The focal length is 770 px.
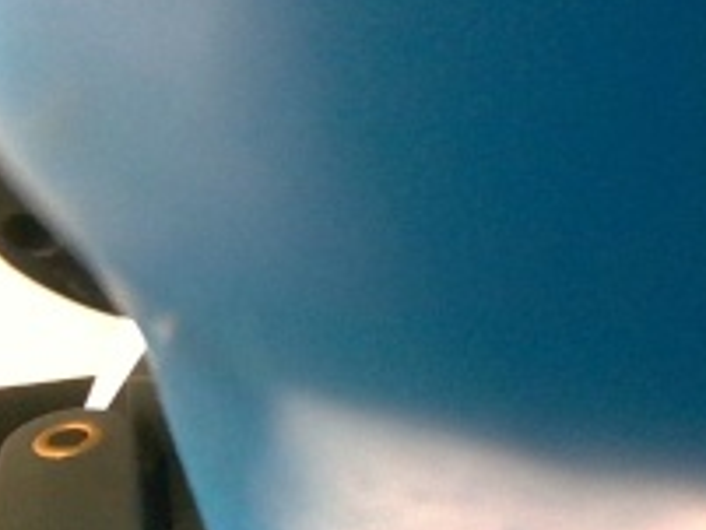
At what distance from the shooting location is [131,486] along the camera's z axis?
0.236ft

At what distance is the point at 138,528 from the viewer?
0.068m

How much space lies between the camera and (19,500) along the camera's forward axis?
0.228ft

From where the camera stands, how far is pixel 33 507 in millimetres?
69

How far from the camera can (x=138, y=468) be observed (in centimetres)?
7.6
